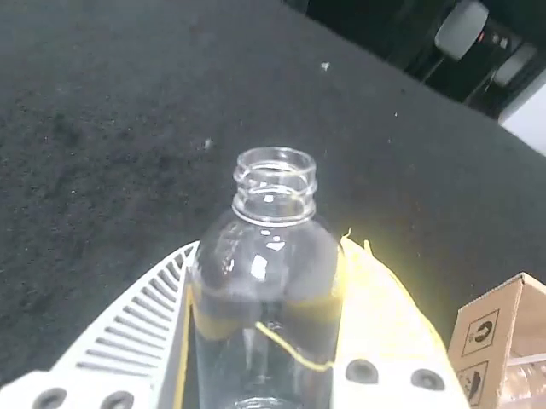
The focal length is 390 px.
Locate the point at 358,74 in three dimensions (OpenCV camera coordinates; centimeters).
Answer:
(10.9, -14.4, 44.6)

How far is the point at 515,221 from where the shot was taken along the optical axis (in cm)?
35.3

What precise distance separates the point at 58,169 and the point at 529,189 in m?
0.424

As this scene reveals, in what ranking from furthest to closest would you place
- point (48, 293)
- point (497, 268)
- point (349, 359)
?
1. point (497, 268)
2. point (48, 293)
3. point (349, 359)

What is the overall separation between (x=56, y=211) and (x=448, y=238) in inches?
11.35

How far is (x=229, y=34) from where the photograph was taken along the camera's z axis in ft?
1.359

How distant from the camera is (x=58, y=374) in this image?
0.250 feet

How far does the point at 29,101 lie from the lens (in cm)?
28.3

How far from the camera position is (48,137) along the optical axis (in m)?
0.268

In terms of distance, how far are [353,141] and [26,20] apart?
0.312 metres

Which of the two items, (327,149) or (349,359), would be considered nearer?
(349,359)

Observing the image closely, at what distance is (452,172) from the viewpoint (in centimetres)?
37.2

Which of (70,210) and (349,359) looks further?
(70,210)

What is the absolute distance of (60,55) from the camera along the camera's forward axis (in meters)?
0.321

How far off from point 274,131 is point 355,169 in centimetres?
7.8

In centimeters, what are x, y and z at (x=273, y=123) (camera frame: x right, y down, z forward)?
(0.8, -6.7, 34.1)

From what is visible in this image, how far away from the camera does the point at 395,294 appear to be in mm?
103
